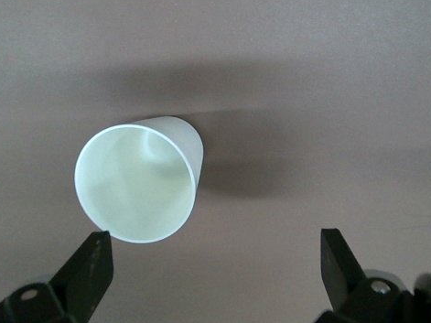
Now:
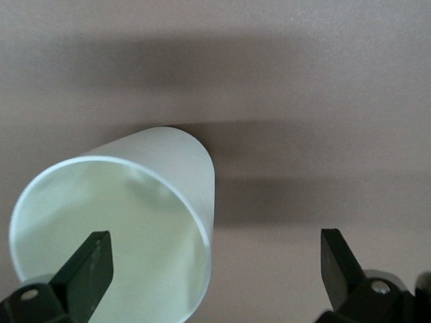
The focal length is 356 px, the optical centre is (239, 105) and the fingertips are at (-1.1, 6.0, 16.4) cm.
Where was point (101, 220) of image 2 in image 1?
[128, 181]
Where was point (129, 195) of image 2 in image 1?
[146, 164]
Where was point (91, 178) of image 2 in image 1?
[118, 150]
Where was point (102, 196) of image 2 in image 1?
[125, 163]
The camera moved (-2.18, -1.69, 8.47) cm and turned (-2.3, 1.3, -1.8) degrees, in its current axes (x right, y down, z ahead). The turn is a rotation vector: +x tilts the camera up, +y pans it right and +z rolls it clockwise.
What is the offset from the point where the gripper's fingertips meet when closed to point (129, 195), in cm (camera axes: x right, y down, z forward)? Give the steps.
In image 1: (146, 164)
Lens distortion: small
Without the rotation = (146, 164) rotated by (2.3, -1.3, 1.8) degrees = (136, 147)
Disparity in y = 147 - 195 = -48 px
Pixels from centre = 147 - 105 = 42 px
Depth = (focal length · move down - pixels from centre · move ahead) / disparity = (356 · (-1.69) - 42 · 8.47) / (-48) = (-601.64 - 355.74) / (-48) = -957.38 / (-48) = 19.9 cm
Right of the camera = (x - centre x) · depth / focal length = (129 - 239) · 19.9 / 356 = -6.1 cm
Down from the camera = (y - centre y) · depth / focal length = (195 - 105) · 19.9 / 356 = 5.0 cm
From the fingertips = (right, down, depth) - fingertips = (-6.1, 5.0, 19.9) - (-1.1, 6.0, 16.4) = (-5.0, -1.0, 3.5) cm
If I closed now, would that point be between the fingertips? no
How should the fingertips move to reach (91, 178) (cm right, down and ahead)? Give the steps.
In image 1: (118, 150)
Lens distortion: small
Without the rotation = (118, 150) rotated by (2.3, -1.3, 1.8) degrees = (108, 132)
Disparity in y = 132 - 178 = -46 px
Pixels from centre = 132 - 105 = 27 px
Depth = (focal length · move down - pixels from centre · move ahead) / disparity = (356 · (-1.69) - 27 · 8.47) / (-46) = (-601.64 - 228.69) / (-46) = -830.33 / (-46) = 18.1 cm
Right of the camera = (x - centre x) · depth / focal length = (91 - 239) · 18.1 / 356 = -7.5 cm
Down from the camera = (y - centre y) · depth / focal length = (178 - 105) · 18.1 / 356 = 3.7 cm
From the fingertips = (right, down, depth) - fingertips = (-7.5, 3.7, 18.1) - (-1.1, 6.0, 16.4) = (-6.4, -2.3, 1.7) cm
If I closed now, would that point be between the fingertips? no
